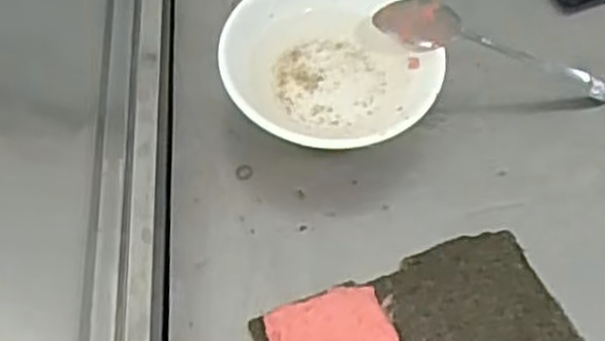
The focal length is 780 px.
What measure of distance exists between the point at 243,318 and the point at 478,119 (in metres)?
0.22

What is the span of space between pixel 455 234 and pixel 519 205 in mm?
49

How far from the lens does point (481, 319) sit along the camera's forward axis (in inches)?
18.88

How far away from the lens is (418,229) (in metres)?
0.52

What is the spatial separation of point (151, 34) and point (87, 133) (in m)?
0.09

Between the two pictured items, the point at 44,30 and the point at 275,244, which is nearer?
the point at 275,244

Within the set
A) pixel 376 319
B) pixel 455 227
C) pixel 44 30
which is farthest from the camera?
pixel 44 30

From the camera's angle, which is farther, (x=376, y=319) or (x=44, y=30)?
(x=44, y=30)

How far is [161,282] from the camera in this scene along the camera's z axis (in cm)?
48.6

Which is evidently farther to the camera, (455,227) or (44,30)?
(44,30)

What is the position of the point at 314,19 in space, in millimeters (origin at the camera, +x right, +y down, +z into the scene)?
(7, -106, 563)

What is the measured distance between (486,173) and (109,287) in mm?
261

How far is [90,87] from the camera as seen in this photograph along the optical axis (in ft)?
1.87

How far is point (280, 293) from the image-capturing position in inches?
19.20

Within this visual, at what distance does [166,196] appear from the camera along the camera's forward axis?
20.52 inches

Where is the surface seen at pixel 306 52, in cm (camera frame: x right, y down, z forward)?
(0.2, -8.3, 56.6)

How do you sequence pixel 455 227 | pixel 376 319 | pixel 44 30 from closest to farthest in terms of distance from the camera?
1. pixel 376 319
2. pixel 455 227
3. pixel 44 30

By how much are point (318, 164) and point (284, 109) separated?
0.04 metres

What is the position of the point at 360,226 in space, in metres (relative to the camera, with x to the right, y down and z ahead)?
(0.038, 0.037, 0.516)

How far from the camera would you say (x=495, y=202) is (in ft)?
1.73

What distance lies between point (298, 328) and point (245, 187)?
0.354ft

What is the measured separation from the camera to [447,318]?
479 mm

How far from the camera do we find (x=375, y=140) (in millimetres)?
499
